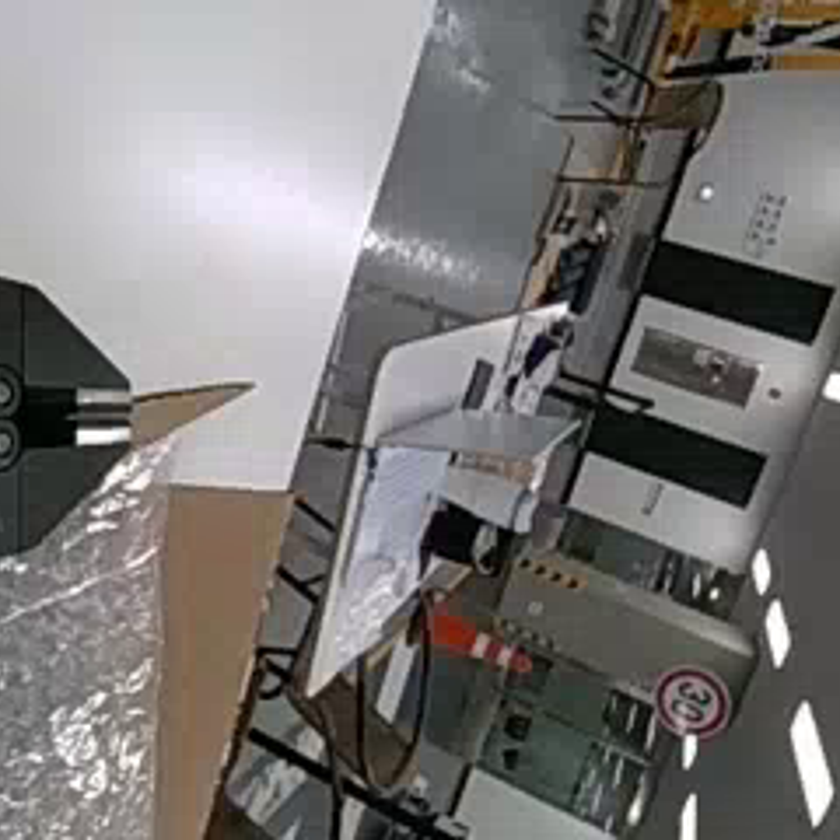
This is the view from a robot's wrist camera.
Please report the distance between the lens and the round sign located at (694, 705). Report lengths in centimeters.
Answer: 464.6
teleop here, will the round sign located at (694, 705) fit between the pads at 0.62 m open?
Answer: Yep.
